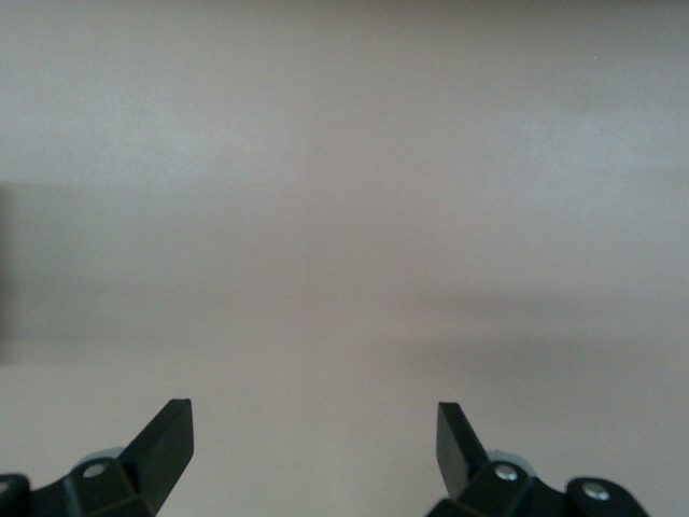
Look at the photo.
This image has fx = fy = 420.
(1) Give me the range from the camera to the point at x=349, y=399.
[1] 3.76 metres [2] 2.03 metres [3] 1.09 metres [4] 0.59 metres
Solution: 4
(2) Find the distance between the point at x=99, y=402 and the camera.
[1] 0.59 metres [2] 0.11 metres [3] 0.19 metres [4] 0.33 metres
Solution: 1
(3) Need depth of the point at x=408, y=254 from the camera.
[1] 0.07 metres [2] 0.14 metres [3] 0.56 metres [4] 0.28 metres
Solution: 3
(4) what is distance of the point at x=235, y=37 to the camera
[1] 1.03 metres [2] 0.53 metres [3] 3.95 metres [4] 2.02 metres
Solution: 2
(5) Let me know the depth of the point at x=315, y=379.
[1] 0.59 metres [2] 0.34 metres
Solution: 1
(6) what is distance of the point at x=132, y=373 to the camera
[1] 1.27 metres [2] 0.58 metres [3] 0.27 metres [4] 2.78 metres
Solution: 2
